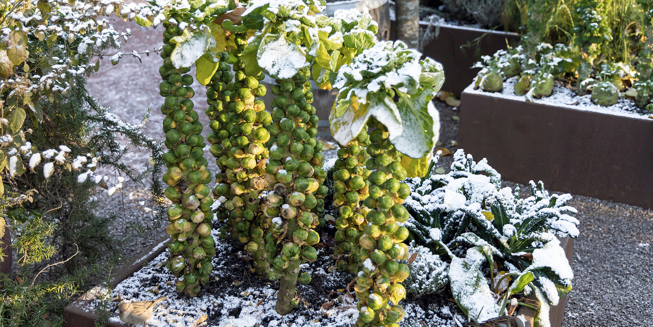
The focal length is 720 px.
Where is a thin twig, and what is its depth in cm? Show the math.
Location: (55, 264)
Edge pixels: (29, 285), (79, 248)
Size in the image = √((79 - 29)² + (285 - 248)²) = 62 px
Real size ≈ 15.3 cm
Distance from the camera = focal length · real size / size in the image = 720 · 15.3 / 62 = 177.7 cm
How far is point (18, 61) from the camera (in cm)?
161.2
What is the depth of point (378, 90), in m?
1.39
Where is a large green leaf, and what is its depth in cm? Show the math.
Location: (472, 286)
Edge pixels: (467, 250), (483, 320)
Size in the image = √((483 - 467)² + (320 - 250)²) = 72 px
Real size ≈ 17.4 cm
Distance from the camera = focal length · real size / size in the image = 720 · 17.4 / 72 = 174.0 cm
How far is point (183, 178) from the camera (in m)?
1.66
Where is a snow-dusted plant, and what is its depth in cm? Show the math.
Location: (426, 272)
Edge pixels: (423, 246), (428, 294)
Size in the image = √((428 - 423)² + (294 - 246)²) = 48 px
Real size ≈ 11.9 cm
Distance from the camera = focal length · real size / size in the image = 720 · 11.9 / 48 = 178.5 cm
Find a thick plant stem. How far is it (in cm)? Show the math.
Location: (185, 177)
Edge pixels: (167, 22), (194, 295)
Size in the image = √((194 - 167)² + (295 - 22)²) = 274 px
Real size ≈ 62.8 cm
Distance from the camera = focal length · real size / size in the image = 720 · 62.8 / 274 = 165.0 cm
